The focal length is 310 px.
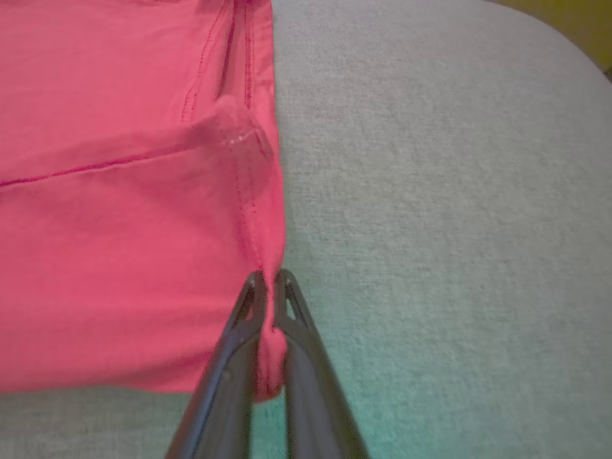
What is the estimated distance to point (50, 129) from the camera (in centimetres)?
12.8

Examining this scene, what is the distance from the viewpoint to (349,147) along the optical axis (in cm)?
16.0

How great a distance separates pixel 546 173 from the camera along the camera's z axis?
18.5 centimetres

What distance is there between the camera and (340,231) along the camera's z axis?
0.137 meters

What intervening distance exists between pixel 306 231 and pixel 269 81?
0.086 m

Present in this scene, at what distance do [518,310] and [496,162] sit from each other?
80mm

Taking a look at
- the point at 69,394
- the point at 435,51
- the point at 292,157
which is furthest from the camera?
the point at 435,51

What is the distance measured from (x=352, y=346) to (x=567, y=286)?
0.357 feet

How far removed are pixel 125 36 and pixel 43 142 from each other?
3.26 inches

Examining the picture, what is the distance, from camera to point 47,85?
0.141 m

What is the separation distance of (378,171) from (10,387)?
0.166m

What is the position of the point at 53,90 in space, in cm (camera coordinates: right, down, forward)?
(-12.1, -6.8, 14.0)

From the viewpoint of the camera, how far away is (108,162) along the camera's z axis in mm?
120

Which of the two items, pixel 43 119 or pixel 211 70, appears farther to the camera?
pixel 211 70

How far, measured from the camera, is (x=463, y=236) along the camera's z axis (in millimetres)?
151

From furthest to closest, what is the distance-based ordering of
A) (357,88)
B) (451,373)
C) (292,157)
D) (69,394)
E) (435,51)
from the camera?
(435,51) → (357,88) → (292,157) → (451,373) → (69,394)

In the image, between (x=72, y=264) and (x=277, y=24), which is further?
(x=277, y=24)

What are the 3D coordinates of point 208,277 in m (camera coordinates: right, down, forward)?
(-0.036, 0.018, 0.111)

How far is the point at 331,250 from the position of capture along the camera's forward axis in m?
0.132

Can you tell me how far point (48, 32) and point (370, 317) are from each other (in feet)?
0.724

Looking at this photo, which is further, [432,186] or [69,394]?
[432,186]

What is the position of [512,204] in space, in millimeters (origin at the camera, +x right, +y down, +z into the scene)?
(101, -12, 167)

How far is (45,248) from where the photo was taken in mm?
103
